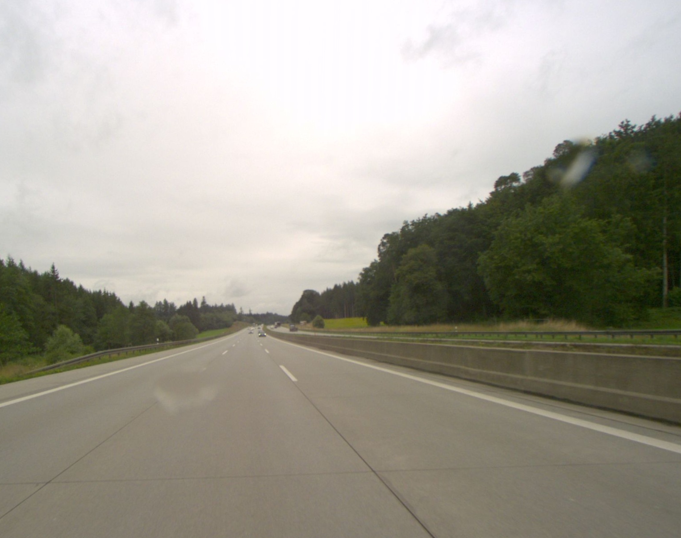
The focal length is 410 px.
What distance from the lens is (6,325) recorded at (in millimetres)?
21293

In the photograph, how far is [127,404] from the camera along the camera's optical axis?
865 centimetres

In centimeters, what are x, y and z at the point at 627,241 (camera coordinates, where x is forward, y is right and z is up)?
(6427, 3569, 250)

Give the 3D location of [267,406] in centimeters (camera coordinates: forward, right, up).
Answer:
(854, -165, -305)

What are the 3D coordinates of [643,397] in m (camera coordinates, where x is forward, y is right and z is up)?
(7.59, 4.72, -2.17)

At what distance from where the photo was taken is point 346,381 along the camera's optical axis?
1270 cm

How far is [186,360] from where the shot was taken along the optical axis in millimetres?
23923

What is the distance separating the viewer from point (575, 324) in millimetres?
43041

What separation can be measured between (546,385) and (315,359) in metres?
14.3

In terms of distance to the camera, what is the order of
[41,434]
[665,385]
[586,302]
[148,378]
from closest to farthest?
1. [41,434]
2. [665,385]
3. [148,378]
4. [586,302]

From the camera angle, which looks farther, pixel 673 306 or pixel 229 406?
pixel 673 306

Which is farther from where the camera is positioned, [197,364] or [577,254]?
[577,254]

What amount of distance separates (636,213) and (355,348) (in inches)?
2085

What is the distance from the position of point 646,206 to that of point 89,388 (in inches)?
2854

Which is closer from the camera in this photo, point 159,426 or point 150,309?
point 159,426

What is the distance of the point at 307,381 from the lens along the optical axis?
1280 cm

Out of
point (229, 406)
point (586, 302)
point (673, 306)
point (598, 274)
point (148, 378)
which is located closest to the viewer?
point (229, 406)

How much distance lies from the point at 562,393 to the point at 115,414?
9314 mm

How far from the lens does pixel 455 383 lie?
492 inches

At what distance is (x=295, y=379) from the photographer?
13297 mm

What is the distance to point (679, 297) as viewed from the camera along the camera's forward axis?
7117 cm

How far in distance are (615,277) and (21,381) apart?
54109mm

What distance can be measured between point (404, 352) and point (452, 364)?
4.10m
